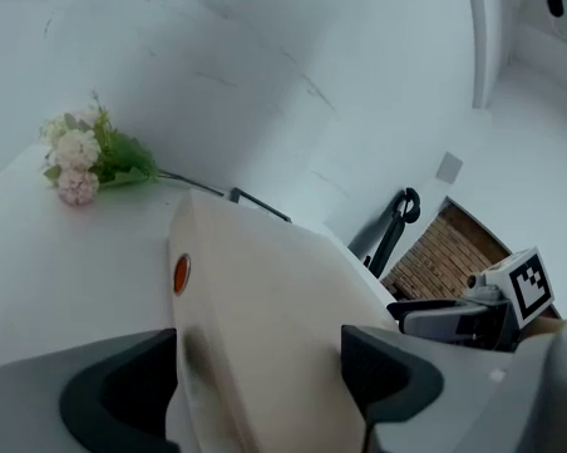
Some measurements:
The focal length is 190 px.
### Pixel [192, 252] — depth? In inches, please. Just the number.
4.1

### Need depth of pixel [164, 136] from the camera. In inches, please. Just the number.
10.5

### Is pixel [156, 118] at less than 20 inches from the camera? Write 1 for yes and 0 for no.
1

### closer one? pixel [220, 203] / pixel [301, 167]
pixel [220, 203]

### Depth to pixel [237, 109], please. In inches, please. Just the number.
12.2

### Pixel [113, 163] — depth? In inches, please. Just the number.
6.9

